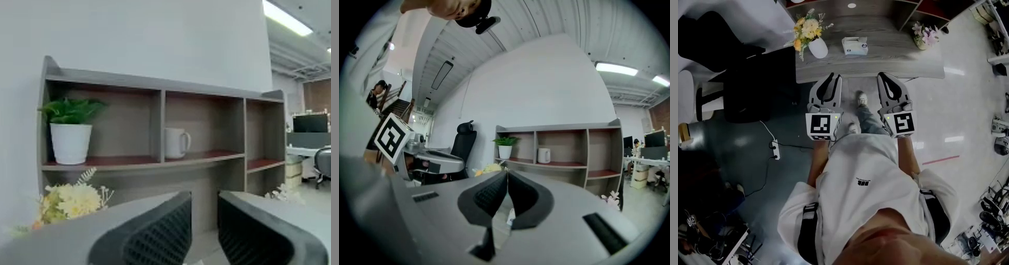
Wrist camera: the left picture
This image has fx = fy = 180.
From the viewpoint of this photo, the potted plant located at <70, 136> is 416mm away.
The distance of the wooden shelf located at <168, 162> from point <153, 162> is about 42mm.
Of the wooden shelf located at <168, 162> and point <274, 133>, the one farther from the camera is point <274, 133>.
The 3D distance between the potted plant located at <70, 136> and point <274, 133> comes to 779mm.
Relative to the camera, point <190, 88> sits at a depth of 644mm.
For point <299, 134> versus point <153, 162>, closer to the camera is point <153, 162>.
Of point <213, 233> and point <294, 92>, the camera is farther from point <294, 92>.
